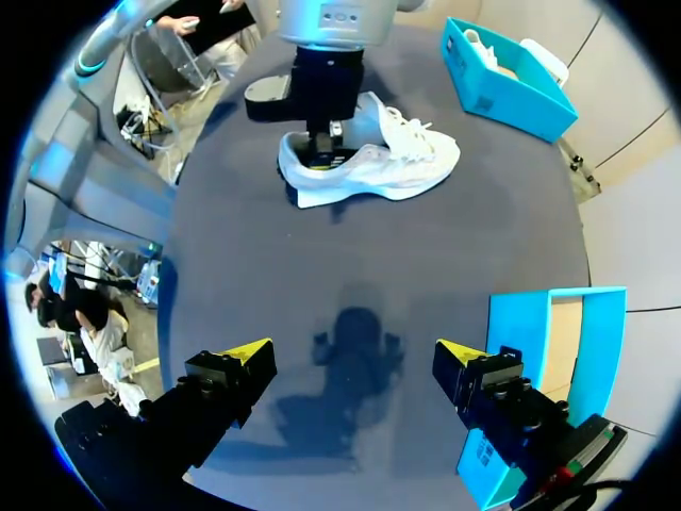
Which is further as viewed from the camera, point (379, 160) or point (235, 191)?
point (235, 191)

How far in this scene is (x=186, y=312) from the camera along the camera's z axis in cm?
33.1

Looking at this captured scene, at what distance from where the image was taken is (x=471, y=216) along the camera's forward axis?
1.131ft

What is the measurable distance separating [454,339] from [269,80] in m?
0.427

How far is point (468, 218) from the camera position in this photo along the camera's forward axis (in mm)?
344

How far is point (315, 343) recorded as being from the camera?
0.321 metres

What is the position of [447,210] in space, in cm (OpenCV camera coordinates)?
(15.5, -8.7, 34.7)

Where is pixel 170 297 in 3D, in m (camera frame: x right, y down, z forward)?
(-0.373, 0.072, 0.336)

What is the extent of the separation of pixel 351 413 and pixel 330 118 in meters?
0.401

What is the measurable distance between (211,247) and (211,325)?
0.140 m

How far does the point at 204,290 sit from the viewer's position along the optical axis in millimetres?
337

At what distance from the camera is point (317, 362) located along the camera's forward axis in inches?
12.43

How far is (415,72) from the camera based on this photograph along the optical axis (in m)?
0.410

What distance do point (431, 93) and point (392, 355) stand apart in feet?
1.830

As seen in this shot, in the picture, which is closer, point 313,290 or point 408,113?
point 313,290

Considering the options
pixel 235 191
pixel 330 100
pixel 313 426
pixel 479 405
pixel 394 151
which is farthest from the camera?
pixel 235 191

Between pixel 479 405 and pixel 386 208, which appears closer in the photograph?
pixel 479 405

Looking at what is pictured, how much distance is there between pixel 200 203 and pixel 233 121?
219mm

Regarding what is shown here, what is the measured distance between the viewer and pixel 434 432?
0.288 metres

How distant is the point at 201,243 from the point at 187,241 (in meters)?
0.042

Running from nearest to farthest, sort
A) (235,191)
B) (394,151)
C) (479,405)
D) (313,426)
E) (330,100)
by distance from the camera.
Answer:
(479,405)
(330,100)
(394,151)
(313,426)
(235,191)

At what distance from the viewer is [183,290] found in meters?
0.338

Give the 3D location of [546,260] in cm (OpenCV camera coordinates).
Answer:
(38.2, -0.3, 32.7)
